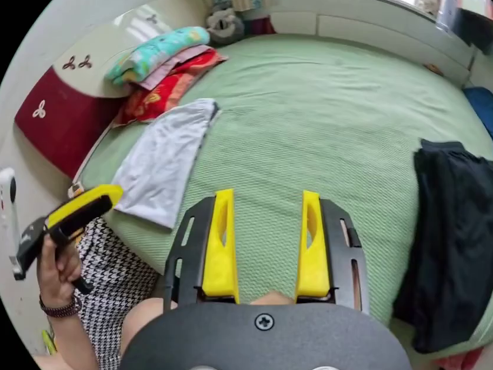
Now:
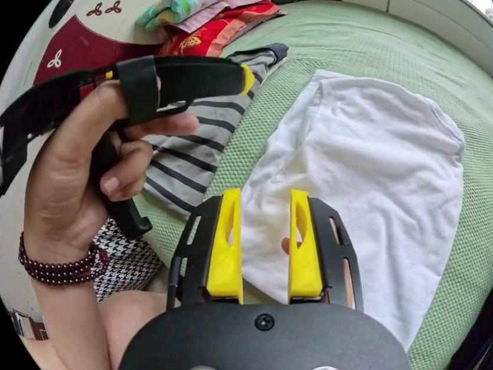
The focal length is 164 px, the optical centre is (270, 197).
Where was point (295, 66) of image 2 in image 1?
[227, 116]
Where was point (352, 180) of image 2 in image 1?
[261, 188]
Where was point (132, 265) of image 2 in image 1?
[123, 293]
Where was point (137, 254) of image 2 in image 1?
[127, 282]
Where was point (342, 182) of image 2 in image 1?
[255, 190]
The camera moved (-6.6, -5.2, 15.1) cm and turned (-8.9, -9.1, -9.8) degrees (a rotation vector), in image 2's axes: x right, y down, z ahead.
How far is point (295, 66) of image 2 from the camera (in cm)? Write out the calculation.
Match in image 1: (227, 116)
Lens distortion: too large to triangulate
Depth: about 30.4 cm
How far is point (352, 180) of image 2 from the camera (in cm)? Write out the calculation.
Match in image 1: (261, 188)
Lens distortion: too large to triangulate
Depth: about 20.9 cm
